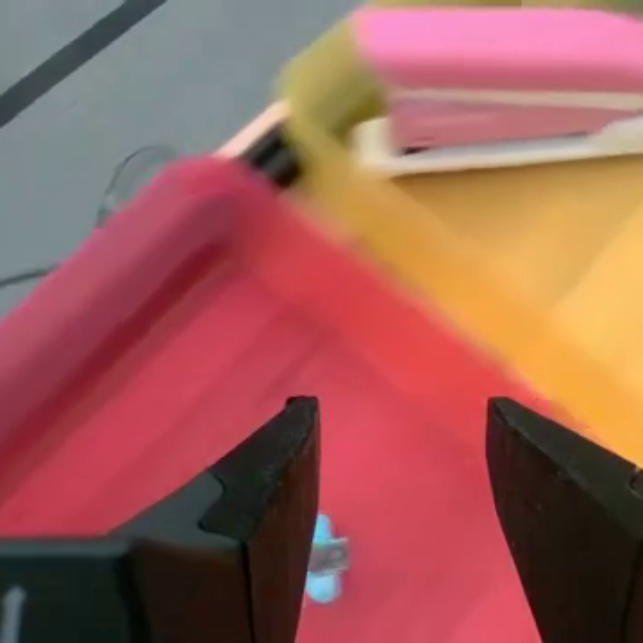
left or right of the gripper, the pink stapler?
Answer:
right
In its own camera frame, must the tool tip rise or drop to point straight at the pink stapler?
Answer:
up
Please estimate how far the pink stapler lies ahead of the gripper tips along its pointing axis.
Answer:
5.8 inches
